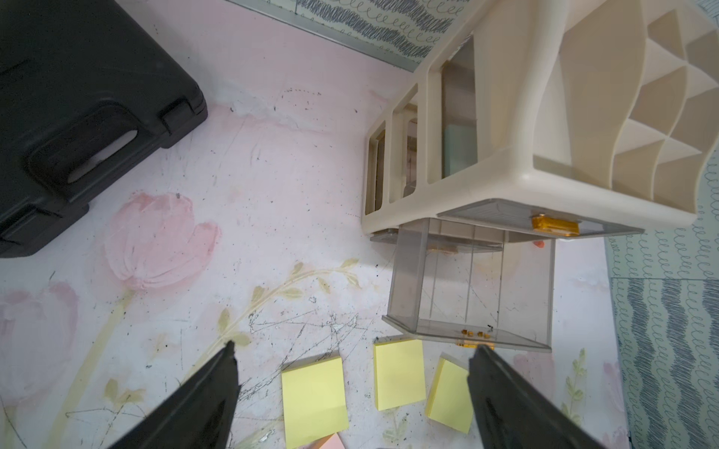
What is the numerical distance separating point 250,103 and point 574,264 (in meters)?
0.68

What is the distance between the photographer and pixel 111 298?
0.880 feet

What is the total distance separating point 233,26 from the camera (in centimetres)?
36.2

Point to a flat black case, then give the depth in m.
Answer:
(78, 109), 0.233 m

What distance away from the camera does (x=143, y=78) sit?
0.25m

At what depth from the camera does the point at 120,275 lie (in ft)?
0.90

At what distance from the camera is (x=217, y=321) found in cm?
29.8

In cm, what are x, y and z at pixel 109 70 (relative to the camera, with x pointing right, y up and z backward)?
(-23.8, 13.5, -24.5)

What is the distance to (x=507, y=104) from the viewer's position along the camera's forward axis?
147mm

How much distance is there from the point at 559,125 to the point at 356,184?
24.9cm

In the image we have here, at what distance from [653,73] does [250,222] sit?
401 mm

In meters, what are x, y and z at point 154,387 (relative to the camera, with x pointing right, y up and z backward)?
(-0.214, -0.169, -0.268)

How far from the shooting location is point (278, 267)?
331 mm

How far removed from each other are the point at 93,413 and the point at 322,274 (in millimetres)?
260

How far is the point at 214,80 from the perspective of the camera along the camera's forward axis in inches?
13.40

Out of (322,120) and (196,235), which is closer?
(196,235)

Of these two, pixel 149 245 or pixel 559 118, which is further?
pixel 149 245

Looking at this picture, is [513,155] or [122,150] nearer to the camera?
[513,155]
